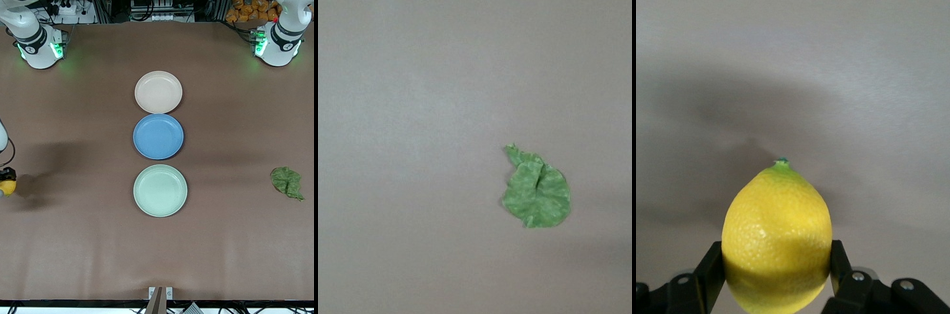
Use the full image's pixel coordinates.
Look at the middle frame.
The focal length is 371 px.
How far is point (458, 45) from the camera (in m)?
0.576
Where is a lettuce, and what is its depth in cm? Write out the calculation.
Location: (537, 188)
Edge pixels: (535, 228), (539, 155)
Size in pixels = sqrt((539 - 535)**2 + (228 - 155)**2) = 73 px
Physical size ~ 11.8 cm
Distance = focal length * physical size / size in pixels = 371 * 11.8 / 73 = 60.0 cm
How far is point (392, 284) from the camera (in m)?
0.627
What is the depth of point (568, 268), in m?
0.621
